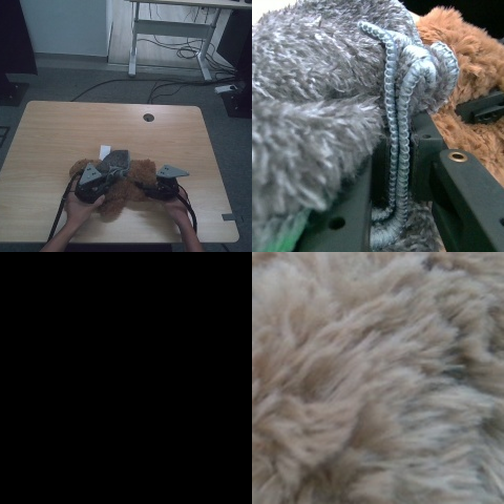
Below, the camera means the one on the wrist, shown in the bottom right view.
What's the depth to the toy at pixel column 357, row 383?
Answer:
0.066 m
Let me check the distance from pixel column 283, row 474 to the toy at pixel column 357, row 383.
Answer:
0.022 m
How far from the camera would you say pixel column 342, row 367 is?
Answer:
0.066 m
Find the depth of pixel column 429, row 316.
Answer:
0.071 m
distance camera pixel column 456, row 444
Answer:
0.068 m
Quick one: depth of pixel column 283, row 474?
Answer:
0.060 m
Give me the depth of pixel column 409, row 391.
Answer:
0.068 m
